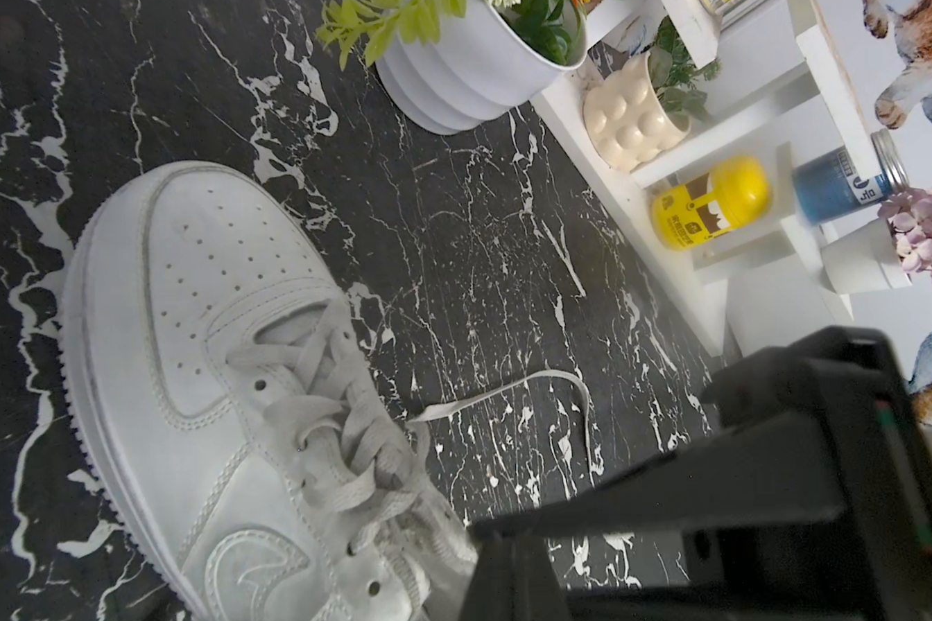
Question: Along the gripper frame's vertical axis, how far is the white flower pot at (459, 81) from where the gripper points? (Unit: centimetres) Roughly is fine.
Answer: 7 cm up

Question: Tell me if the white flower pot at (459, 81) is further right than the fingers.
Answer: no

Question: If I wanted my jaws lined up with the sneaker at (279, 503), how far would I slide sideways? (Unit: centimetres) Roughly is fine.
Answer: 8 cm to the left

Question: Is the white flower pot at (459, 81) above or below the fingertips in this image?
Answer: above

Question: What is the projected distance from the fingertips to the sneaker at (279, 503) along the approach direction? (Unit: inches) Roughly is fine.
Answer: 2 in

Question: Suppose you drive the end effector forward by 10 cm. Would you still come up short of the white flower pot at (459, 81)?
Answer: yes

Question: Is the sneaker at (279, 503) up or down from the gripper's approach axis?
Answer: down

